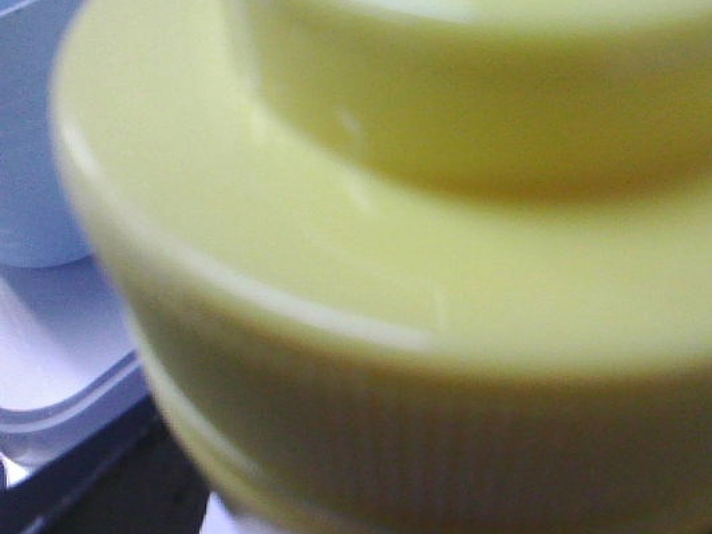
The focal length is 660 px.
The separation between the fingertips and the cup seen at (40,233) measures 5.5 inches.
